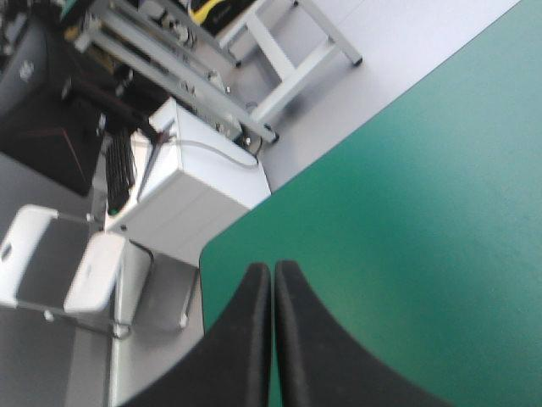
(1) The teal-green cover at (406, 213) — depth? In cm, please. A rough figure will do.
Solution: roughly 51 centimetres
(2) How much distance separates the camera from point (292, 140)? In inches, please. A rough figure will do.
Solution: roughly 77 inches
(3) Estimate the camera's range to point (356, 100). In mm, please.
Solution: roughly 1778 millimetres
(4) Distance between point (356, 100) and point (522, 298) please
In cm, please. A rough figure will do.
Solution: roughly 147 centimetres
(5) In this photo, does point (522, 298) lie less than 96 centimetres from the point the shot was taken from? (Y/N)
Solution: Y
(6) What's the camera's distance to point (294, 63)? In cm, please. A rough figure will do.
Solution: roughly 227 centimetres
